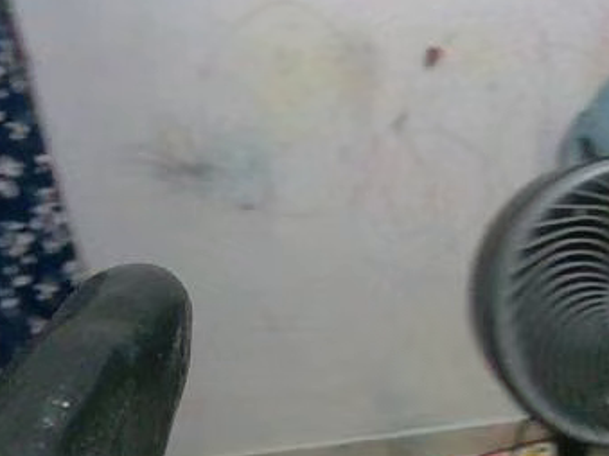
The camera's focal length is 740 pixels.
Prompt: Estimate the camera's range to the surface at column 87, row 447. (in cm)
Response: Roughly 6.6 centimeters.

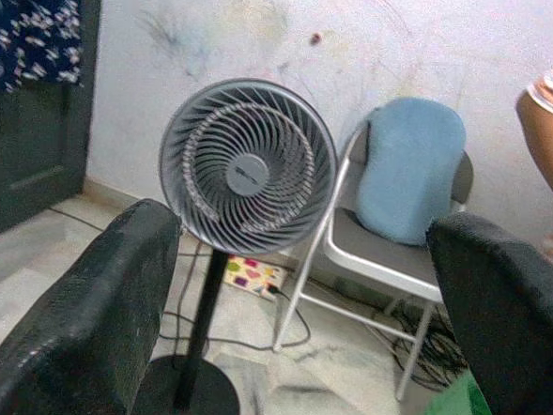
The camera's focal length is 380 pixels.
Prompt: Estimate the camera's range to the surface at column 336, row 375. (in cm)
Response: Roughly 109.8 centimeters.

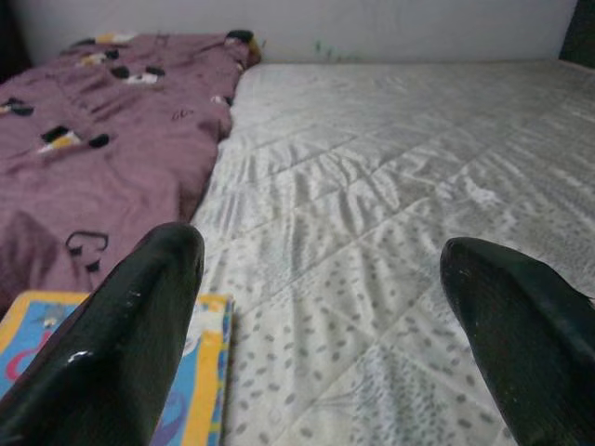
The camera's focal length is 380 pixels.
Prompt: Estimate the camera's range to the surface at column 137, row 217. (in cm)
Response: Roughly 40.3 centimeters.

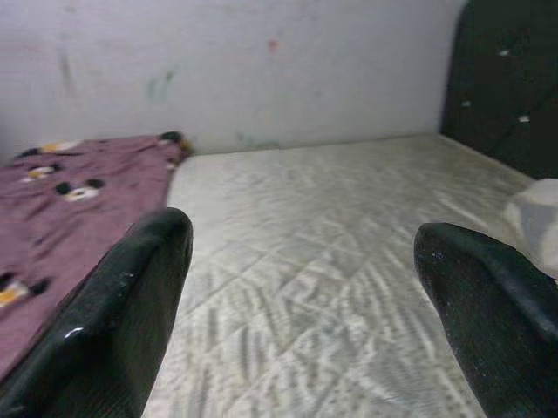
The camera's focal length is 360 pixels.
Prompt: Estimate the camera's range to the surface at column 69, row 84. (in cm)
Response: Roughly 118.2 centimeters.

